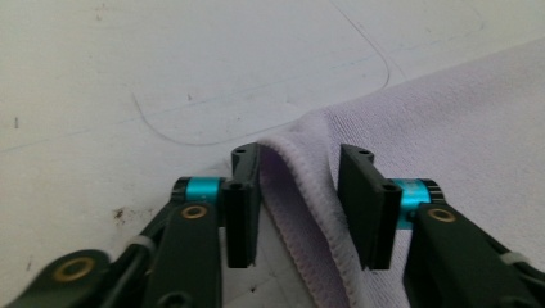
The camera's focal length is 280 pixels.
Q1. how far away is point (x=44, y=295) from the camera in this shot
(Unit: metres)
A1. 0.046 m.

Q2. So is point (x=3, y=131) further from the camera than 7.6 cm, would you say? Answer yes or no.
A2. Yes.

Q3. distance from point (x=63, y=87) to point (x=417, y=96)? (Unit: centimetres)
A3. 17.1 cm.

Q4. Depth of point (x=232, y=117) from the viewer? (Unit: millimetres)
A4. 128 mm.

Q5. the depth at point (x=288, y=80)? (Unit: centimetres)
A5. 14.8 cm.

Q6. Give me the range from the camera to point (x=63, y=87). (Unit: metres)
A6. 0.119 m.

